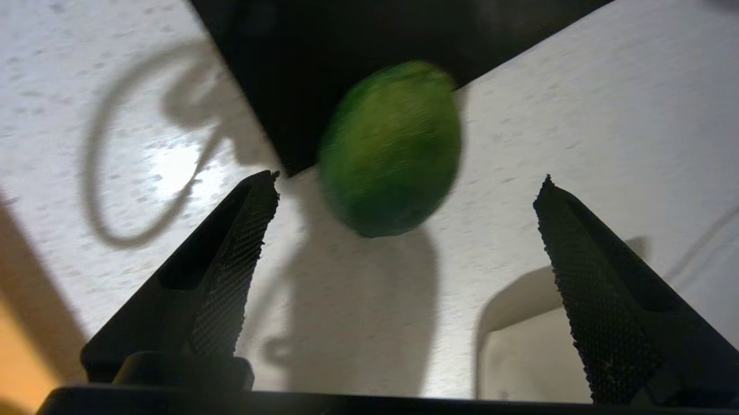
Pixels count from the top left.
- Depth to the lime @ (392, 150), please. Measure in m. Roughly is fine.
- 0.14 meters.
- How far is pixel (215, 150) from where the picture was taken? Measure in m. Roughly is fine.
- 0.16 meters.
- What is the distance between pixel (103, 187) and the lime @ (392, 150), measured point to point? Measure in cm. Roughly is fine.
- 12 centimeters.
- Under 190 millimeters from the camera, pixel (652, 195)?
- No.
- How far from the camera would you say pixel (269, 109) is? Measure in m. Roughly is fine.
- 0.16 meters.
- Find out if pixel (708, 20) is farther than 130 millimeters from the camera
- Yes.
